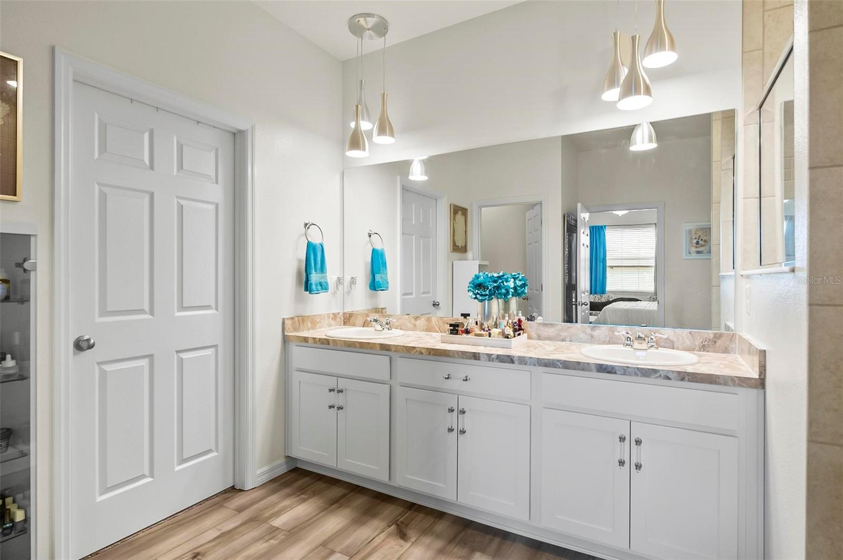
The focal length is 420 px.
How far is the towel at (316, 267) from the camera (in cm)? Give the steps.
Opposite edges: (316, 241), (316, 294)
Real size ≈ 34.1 cm
Size in the image = 294 − 241 = 53 px
Distance from the camera = focal length × real size ÷ size in the image = 420 × 34.1 ÷ 53 = 270.2 cm
